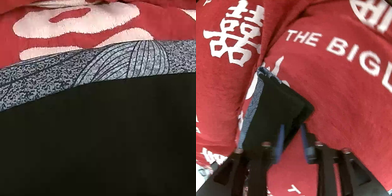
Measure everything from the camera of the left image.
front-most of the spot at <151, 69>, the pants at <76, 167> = pants at <76, 167>
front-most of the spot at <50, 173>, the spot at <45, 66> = spot at <50, 173>
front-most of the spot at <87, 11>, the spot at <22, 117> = spot at <22, 117>
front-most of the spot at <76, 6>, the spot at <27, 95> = spot at <27, 95>
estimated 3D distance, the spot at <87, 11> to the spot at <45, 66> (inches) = 4.1
